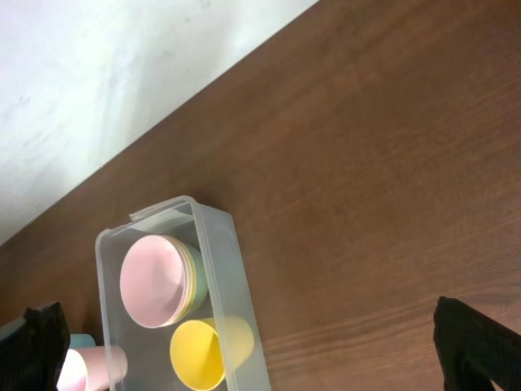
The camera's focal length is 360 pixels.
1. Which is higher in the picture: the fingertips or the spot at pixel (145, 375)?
In the picture, the fingertips appear higher than the spot at pixel (145, 375).
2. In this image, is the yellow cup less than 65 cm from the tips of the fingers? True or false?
True.
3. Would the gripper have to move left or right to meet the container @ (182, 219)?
My answer: left.
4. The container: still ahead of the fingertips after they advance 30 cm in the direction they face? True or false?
True.
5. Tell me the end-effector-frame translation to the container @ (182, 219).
Move 8.5 cm to the left, 17.5 cm down and 36.4 cm forward.
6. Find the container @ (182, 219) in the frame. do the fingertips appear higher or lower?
In the frame, the fingertips appear lower than the container @ (182, 219).
